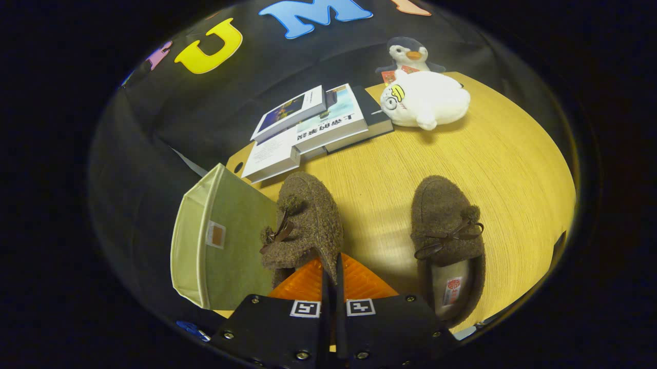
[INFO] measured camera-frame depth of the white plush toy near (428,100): 22.5 centimetres
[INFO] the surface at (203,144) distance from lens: 69.1 centimetres
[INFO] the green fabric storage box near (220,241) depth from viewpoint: 19.0 centimetres
